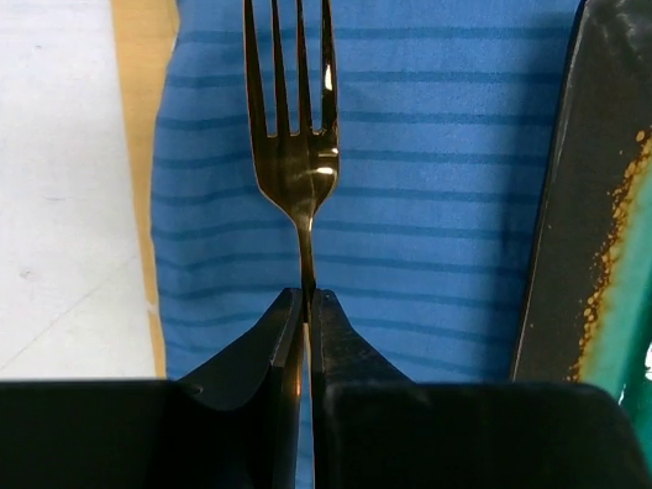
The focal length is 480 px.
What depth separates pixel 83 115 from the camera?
0.16 meters

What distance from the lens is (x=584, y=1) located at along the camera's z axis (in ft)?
0.36

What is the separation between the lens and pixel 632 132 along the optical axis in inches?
4.72

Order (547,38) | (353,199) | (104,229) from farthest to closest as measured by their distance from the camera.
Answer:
(104,229), (353,199), (547,38)

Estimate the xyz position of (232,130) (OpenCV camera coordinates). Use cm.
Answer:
(-2.8, -3.4, 14.4)

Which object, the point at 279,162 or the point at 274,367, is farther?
the point at 279,162

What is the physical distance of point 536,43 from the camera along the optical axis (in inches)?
5.13

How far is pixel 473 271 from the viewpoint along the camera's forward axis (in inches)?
6.02

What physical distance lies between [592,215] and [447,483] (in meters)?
0.12

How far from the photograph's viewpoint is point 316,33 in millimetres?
134

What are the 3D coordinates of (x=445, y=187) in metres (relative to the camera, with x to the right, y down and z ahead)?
(0.036, -0.017, 0.147)

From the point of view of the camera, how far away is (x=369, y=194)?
0.496 ft

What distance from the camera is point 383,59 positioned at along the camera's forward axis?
0.14m

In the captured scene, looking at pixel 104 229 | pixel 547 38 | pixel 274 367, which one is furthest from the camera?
pixel 104 229

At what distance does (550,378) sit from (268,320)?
9.1cm

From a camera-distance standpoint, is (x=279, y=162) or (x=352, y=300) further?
(x=352, y=300)

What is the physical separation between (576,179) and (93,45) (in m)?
0.15

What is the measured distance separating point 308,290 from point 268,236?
0.084 feet

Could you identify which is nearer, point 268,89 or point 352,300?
point 268,89

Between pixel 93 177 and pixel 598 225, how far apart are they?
162mm

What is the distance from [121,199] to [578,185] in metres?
0.15

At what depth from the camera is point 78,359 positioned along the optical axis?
0.649 ft

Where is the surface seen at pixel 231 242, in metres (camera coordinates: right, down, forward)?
(-0.031, -0.001, 0.160)
